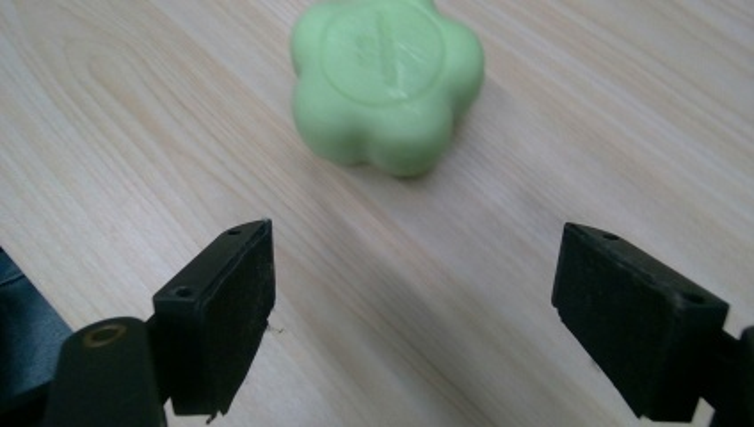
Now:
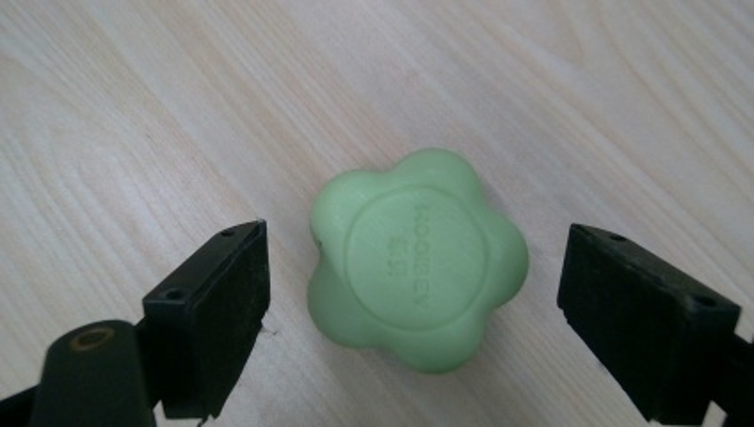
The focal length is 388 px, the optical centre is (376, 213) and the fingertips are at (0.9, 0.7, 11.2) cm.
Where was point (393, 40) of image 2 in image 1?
out of view
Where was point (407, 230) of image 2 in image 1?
[372, 30]
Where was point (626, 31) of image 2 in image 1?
out of view
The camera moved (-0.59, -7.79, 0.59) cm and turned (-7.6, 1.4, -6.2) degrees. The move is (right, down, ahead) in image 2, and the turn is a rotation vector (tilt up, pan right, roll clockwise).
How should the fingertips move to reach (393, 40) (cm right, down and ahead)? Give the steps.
In image 1: out of view, so can't triangulate
Depth: about 14.8 cm
Right of the camera = (x - centre x) * depth / focal length = (393 - 376) * 14.8 / 388 = 0.6 cm
Down from the camera = (y - centre y) * depth / focal length = (40 - 213) * 14.8 / 388 = -6.6 cm
Offset = (right, down, depth) - fingertips = (0.6, -6.6, 14.8) - (0.9, 0.7, 11.2) = (-0.3, -7.3, 3.6) cm
Between the fingers? no
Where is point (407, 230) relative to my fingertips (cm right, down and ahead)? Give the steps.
In image 1: (372, 30)
Lens distortion: small
Without the rotation = (372, 30) rotated by (7.6, -1.4, 6.2) degrees = (386, -37)
Shift in y = -37 - 230 = -267 px
Pixels from centre = -37 - 213 = -250 px
Depth = (focal length * move down - pixels from centre * move ahead) / shift = (388 * (-7.79) - (-250) * 0.59) / (-267) = (-3022.52 - (-147.5)) / (-267) = -2875.02 / (-267) = 10.8 cm
Right of the camera = (x - centre x) * depth / focal length = (407 - 376) * 10.8 / 388 = 0.9 cm
Down from the camera = (y - centre y) * depth / focal length = (230 - 213) * 10.8 / 388 = 0.5 cm
Offset = (right, down, depth) - fingertips = (0.9, 0.5, 10.8) - (0.9, 0.7, 11.2) = (0.0, -0.2, -0.4) cm
Between the fingers? yes
